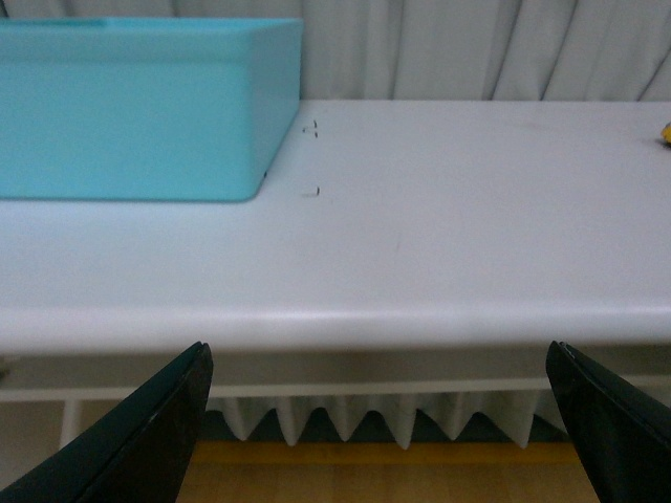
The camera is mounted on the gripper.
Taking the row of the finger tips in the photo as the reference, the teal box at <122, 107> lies above it.
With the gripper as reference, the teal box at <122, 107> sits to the left.
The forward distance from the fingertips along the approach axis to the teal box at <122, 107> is 215 millimetres.
